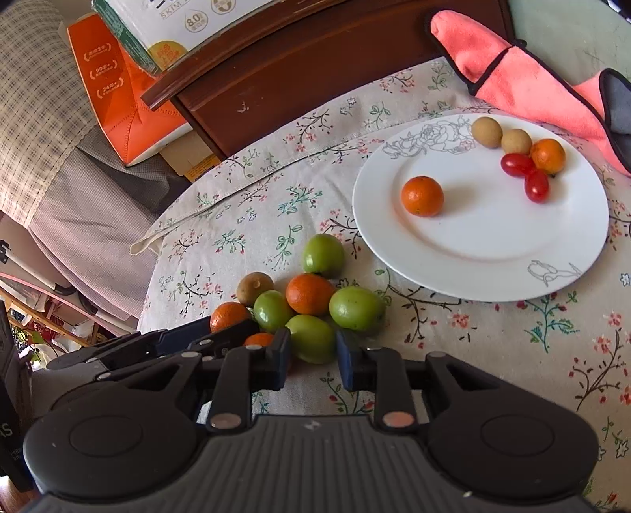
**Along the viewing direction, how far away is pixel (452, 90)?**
Roughly 26.5 cm

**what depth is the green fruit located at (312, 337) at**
Roughly 13.7 cm

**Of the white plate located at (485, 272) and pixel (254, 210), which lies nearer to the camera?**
The white plate located at (485, 272)

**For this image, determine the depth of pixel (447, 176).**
Roughly 21.1 cm

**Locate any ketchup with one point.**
Not in view

